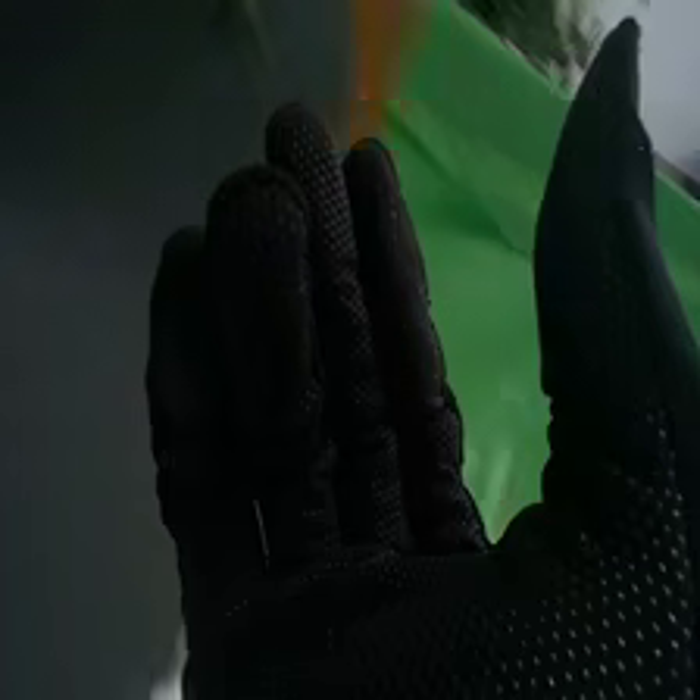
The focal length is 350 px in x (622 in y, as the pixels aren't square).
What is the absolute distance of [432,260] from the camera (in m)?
1.23
